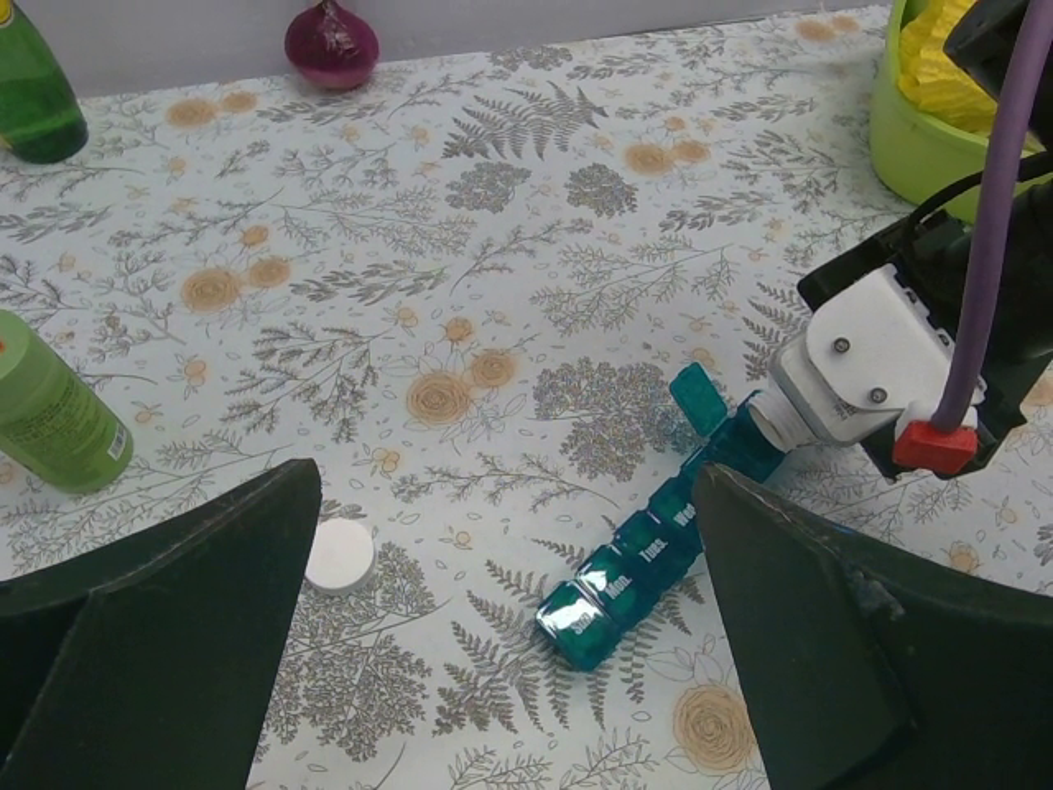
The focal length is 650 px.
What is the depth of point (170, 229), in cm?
47.0
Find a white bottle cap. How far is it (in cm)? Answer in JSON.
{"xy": [341, 550], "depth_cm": 34.3}
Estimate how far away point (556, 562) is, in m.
0.357
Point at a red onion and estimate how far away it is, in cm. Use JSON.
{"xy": [331, 45], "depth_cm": 52.9}
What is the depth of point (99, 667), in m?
0.071
